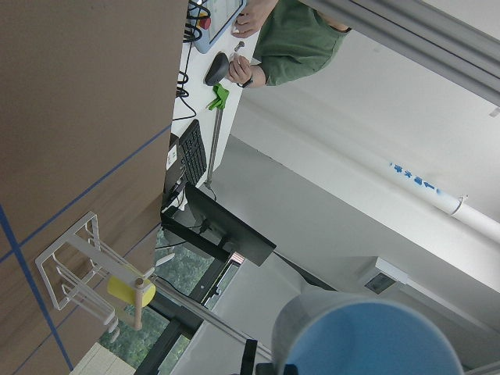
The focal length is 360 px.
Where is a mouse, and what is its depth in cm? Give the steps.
Location: (219, 68)
Edges: (210, 85), (226, 54)
Size in the image = sqrt((226 - 210)^2 + (85 - 54)^2) = 35 px
Physical size: about 10.2 cm
Distance from the camera = focal length * physical size / size in the image = 360 * 10.2 / 35 = 104.9 cm
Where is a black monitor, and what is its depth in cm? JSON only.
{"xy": [237, 236], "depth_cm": 113.9}
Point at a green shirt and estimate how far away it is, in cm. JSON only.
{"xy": [298, 44], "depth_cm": 141.2}
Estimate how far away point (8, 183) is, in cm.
46.5
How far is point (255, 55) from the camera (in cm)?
150.3
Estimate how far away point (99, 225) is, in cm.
76.4
